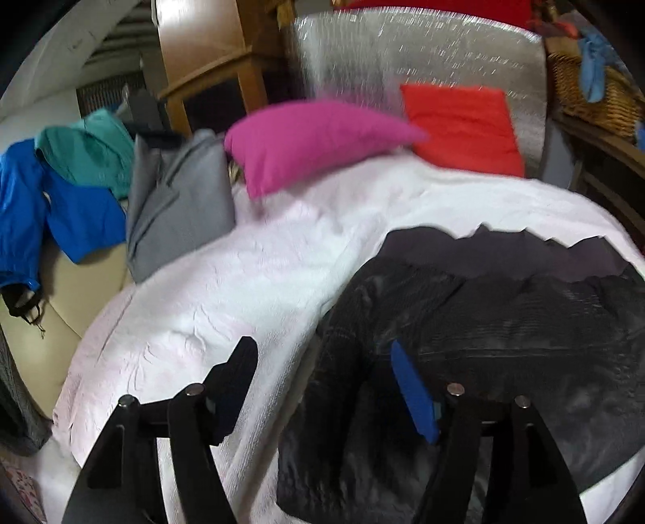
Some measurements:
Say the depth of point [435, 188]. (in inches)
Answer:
19.3 inches
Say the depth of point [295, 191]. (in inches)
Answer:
20.4 inches
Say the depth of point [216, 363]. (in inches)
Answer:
9.2 inches
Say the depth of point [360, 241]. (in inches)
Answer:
13.7 inches
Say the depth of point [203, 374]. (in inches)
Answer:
8.8 inches
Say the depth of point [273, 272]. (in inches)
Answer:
13.6 inches
